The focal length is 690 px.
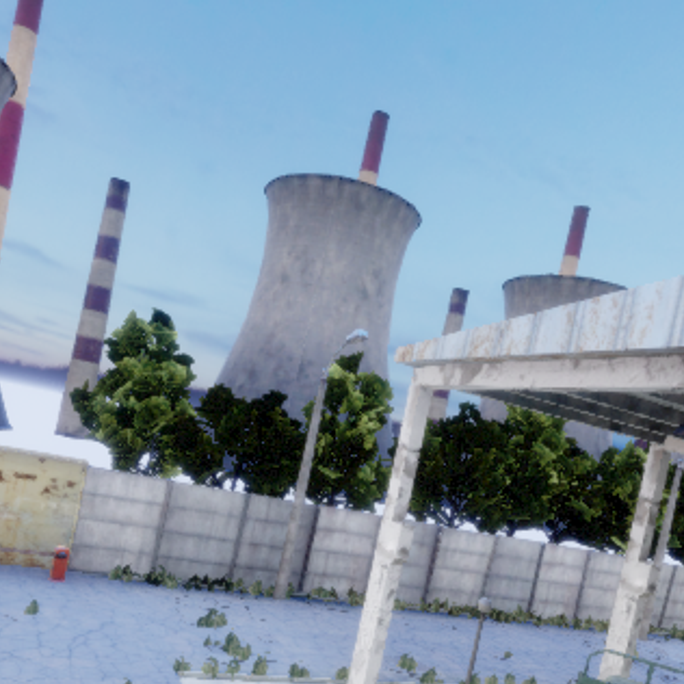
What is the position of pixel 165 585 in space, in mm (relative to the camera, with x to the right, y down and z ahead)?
(-6356, 8812, 23399)

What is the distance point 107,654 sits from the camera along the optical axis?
50.8 ft

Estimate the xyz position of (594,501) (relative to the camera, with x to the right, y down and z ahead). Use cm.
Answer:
(1410, 920, 3865)

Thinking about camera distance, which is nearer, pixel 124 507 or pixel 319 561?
pixel 124 507

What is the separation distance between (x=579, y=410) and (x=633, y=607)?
5638 mm

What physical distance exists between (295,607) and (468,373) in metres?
15.6

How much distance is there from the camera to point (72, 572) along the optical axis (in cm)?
2259

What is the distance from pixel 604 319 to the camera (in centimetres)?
957

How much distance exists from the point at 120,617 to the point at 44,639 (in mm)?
3200

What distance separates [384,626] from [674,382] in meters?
7.27

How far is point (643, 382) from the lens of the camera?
9.18 meters

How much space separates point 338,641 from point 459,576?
10435mm

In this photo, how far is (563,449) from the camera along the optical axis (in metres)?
35.8

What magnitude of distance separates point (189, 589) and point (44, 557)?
5115 millimetres

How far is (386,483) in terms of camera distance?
3139 cm

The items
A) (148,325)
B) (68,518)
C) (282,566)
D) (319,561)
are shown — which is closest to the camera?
(68,518)

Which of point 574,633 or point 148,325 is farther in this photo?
point 148,325

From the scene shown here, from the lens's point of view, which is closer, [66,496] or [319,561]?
[66,496]

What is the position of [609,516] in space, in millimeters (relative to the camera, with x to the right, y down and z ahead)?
(15420, 10351, 39738)

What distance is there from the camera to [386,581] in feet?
42.6

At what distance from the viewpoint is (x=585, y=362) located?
401 inches

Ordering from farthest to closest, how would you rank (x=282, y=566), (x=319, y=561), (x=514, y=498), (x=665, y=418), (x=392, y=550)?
(x=514, y=498)
(x=319, y=561)
(x=282, y=566)
(x=665, y=418)
(x=392, y=550)

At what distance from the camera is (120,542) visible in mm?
23523
